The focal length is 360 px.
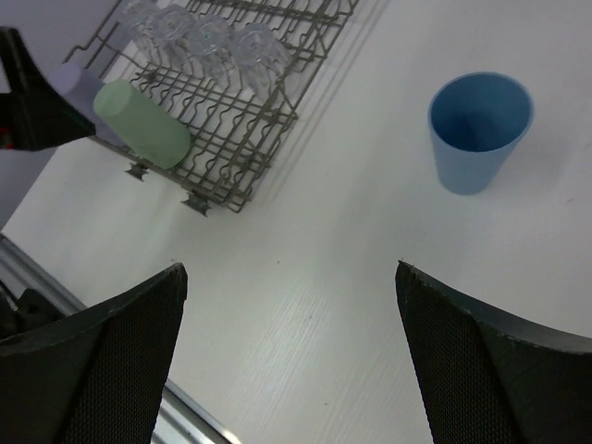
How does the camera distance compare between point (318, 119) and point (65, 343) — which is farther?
point (318, 119)

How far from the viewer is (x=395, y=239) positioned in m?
0.438

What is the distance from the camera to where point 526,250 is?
1.275 feet

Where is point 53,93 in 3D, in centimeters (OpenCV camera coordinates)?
(-22.6, -12.1, 33.6)

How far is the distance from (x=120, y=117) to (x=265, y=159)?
7.90 inches

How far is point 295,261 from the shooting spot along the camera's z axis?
1.544 feet

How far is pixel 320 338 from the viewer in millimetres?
430

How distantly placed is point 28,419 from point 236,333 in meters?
0.419

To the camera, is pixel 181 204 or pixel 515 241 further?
pixel 181 204

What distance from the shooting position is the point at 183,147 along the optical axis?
56.6 cm

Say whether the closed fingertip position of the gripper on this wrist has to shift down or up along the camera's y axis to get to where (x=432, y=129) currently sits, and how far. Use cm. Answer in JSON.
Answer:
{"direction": "up", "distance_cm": 10.6}

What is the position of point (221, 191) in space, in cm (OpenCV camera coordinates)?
(-10.9, -4.6, 54.3)

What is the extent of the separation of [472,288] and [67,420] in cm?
40.3

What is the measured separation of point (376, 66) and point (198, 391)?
20.06 inches

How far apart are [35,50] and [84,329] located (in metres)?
0.790

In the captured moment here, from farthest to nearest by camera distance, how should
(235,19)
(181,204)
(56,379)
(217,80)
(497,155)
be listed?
(235,19), (217,80), (181,204), (497,155), (56,379)

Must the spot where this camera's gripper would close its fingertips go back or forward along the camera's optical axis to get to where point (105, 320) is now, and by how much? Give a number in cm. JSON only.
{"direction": "back", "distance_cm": 5.9}

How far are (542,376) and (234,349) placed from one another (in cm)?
43.7

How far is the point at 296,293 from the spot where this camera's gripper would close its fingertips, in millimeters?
315

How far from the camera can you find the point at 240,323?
46.9cm

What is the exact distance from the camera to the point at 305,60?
1.856 feet

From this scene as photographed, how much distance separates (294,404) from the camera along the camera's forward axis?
0.416m

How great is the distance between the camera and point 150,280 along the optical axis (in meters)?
0.125

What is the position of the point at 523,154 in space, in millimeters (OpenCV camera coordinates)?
(268, -80, 420)

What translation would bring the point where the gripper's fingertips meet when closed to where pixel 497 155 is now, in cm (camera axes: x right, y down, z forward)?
(18.1, -8.0, 16.8)

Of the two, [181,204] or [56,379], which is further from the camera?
[181,204]

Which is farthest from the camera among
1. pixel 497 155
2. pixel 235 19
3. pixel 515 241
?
pixel 235 19
